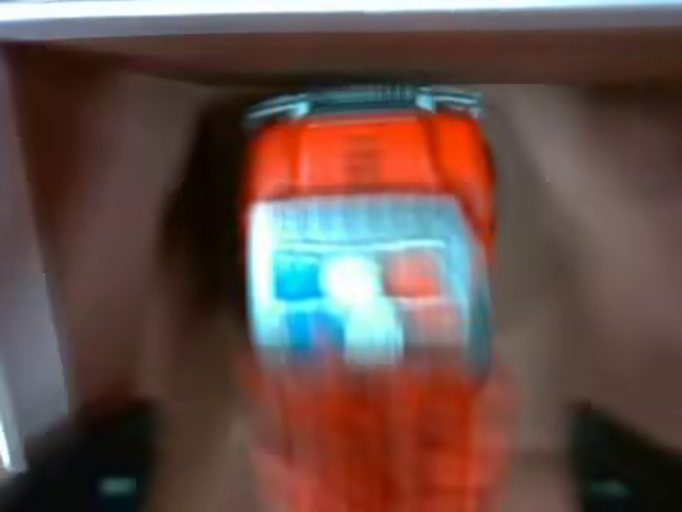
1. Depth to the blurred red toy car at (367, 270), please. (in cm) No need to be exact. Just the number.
9
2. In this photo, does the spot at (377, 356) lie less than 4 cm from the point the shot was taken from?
No.
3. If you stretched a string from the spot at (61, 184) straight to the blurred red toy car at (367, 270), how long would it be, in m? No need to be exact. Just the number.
0.06
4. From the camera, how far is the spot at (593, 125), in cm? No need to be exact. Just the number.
13
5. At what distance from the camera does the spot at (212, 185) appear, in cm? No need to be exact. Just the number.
15
